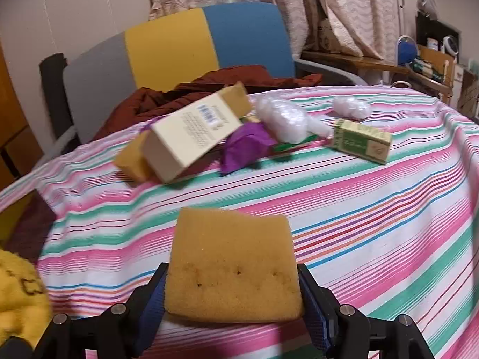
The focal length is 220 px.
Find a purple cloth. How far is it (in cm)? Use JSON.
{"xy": [243, 146], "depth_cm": 20.1}
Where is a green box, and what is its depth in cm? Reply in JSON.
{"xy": [360, 141], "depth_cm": 19.9}
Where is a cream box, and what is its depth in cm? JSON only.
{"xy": [191, 136], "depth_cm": 18.9}
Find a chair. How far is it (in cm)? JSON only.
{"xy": [197, 41], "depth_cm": 71.9}
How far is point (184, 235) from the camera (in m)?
0.111
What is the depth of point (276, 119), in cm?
19.9
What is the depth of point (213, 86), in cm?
50.2
